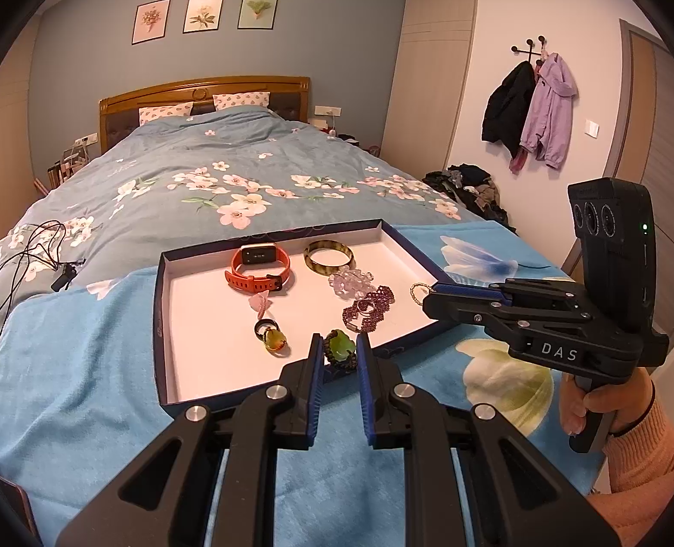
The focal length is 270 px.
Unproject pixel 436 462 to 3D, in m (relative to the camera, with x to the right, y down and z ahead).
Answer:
(0.024, 0.046, 0.049)

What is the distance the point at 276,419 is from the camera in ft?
0.232

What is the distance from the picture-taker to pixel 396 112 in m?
2.174

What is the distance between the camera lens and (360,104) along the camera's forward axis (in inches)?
84.70

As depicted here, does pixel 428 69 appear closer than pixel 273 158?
No

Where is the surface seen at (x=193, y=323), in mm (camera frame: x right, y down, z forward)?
(-135, 47, 221)

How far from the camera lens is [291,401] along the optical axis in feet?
0.255

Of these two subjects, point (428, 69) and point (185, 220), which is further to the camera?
point (428, 69)

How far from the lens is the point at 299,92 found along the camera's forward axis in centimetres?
180.3

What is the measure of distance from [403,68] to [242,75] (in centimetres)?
146.4

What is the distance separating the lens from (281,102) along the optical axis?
5.797 feet

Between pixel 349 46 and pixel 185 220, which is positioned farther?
pixel 349 46

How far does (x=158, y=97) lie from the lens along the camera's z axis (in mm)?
1322

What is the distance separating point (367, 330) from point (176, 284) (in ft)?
0.696

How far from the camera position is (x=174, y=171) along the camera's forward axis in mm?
643

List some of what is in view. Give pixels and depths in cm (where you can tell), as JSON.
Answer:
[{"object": "amber-stone ring", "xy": [273, 338]}, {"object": "blue towel", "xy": [77, 362]}, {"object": "orange watch", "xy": [258, 274]}, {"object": "clear bead bracelet", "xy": [353, 282]}, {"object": "brown bangle", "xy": [329, 257]}, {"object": "pink charm", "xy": [260, 304], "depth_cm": 24.6}]

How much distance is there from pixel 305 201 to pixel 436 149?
1.747 m

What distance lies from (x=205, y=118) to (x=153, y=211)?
1438 millimetres
